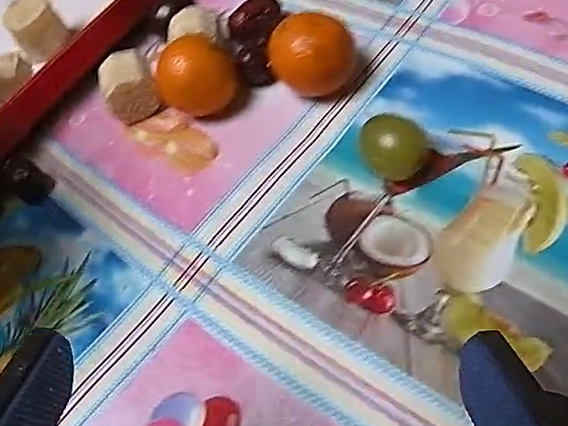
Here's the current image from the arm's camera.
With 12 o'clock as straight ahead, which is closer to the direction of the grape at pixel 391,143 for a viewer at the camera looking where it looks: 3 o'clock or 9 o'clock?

3 o'clock

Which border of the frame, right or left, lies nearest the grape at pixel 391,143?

right

